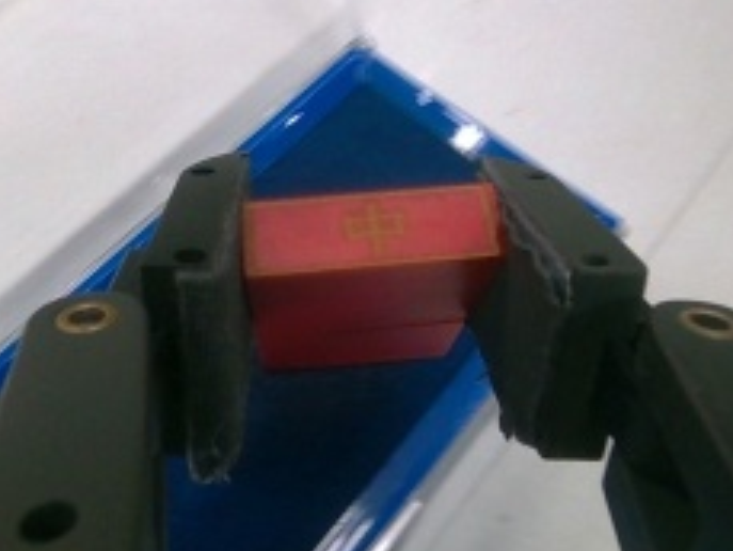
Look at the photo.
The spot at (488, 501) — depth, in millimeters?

154 mm.

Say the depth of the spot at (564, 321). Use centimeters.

8.4 cm.

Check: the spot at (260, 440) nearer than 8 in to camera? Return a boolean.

True

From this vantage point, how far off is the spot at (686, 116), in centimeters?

21.2 cm.

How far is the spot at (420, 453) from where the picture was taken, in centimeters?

14.2 cm.

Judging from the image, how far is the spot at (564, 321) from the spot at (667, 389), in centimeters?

1.4 cm.

